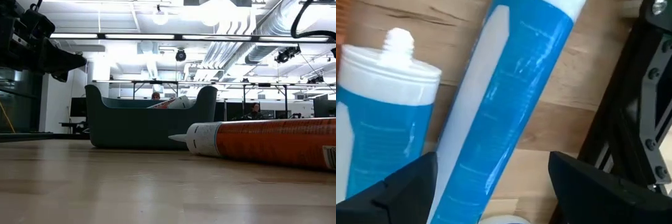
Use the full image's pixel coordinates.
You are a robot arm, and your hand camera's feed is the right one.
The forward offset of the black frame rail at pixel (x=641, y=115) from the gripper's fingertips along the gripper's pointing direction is 6 cm.
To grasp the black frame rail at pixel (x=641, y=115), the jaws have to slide right.
